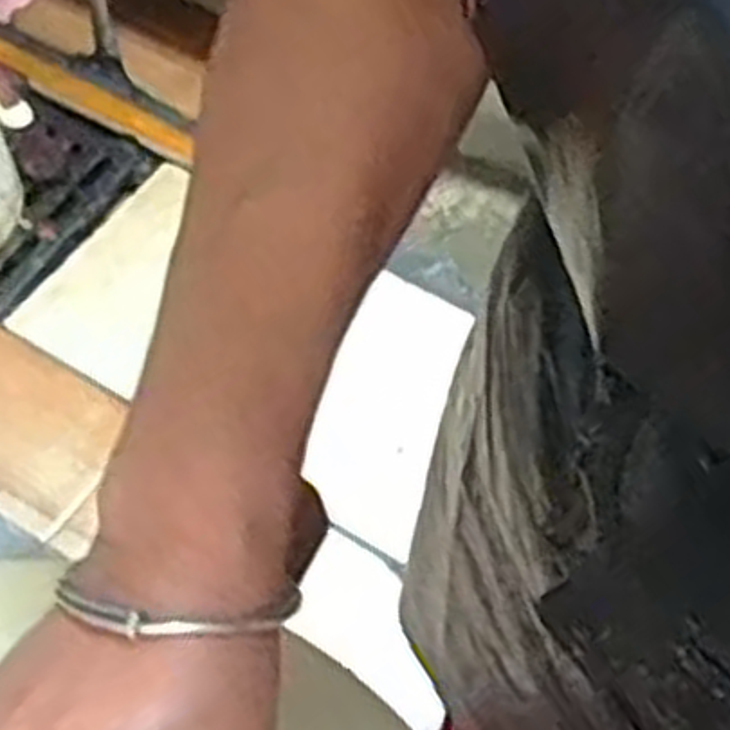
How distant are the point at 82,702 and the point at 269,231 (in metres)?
0.124

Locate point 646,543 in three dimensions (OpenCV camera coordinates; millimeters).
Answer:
(77, 49, 357)

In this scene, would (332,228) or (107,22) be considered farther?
(107,22)

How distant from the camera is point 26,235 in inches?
65.64

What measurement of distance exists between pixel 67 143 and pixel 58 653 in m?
1.455

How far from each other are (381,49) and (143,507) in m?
0.135

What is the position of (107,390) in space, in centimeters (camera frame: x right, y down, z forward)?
(-28.3, 2.4, 149.6)

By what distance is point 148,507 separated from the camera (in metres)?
0.350

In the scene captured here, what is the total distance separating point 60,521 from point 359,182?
1.151 metres

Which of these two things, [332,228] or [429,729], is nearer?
[332,228]

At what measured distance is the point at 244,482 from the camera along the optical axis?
0.343 metres

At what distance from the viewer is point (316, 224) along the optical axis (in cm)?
34.6

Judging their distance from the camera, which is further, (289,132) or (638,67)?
(289,132)

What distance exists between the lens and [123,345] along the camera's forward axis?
1.508 meters

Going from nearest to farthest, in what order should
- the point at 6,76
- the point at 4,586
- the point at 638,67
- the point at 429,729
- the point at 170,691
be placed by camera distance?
the point at 638,67 < the point at 170,691 < the point at 4,586 < the point at 429,729 < the point at 6,76

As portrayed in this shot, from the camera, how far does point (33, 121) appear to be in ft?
5.591

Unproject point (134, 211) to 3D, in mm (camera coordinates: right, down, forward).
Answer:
(-283, -192, 1636)

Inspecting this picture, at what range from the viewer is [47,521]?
4.717ft

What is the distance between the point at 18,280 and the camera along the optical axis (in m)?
1.643

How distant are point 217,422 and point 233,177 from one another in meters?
0.064

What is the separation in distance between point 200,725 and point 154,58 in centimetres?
153.4

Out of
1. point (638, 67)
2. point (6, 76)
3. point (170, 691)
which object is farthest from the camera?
point (6, 76)

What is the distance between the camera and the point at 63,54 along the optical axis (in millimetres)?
1834
